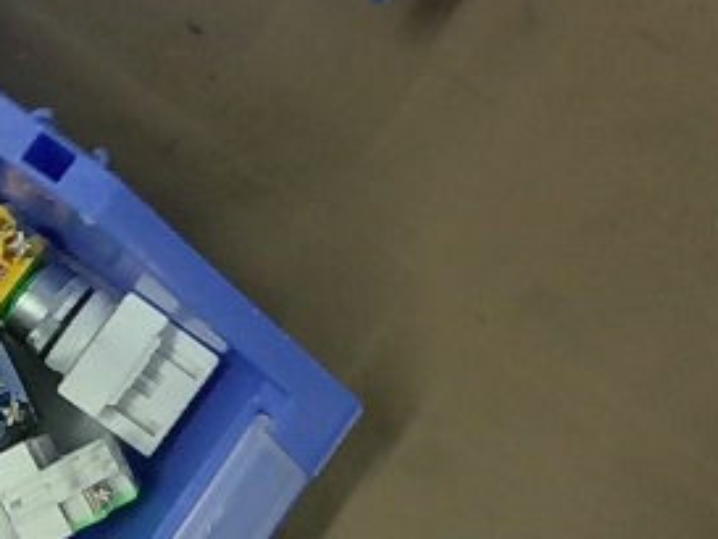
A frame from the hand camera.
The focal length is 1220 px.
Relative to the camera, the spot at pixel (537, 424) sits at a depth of 421 mm.
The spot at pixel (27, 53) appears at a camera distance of 397 mm.
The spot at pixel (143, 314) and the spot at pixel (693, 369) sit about 197 mm from each other.
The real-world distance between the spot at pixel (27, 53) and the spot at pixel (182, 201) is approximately 71 mm.
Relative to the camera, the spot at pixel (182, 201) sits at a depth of 403 mm.
